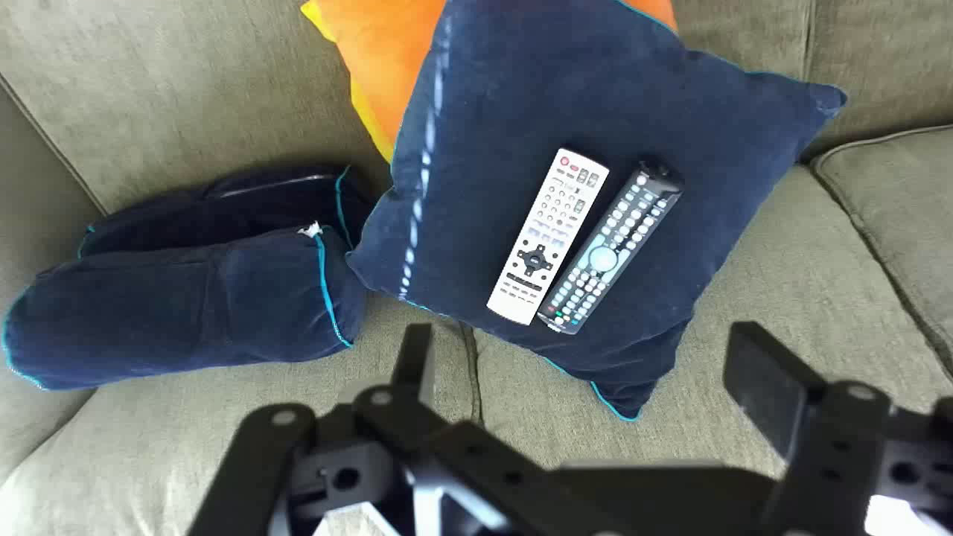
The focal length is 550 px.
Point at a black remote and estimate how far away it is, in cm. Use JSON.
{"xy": [613, 246], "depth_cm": 52.9}
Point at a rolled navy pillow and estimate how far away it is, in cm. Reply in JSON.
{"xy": [164, 312], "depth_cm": 65.2}
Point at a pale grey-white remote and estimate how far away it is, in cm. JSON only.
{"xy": [548, 234], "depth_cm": 54.3}
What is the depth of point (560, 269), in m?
0.575
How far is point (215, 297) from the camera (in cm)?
64.9
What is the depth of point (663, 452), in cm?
64.5
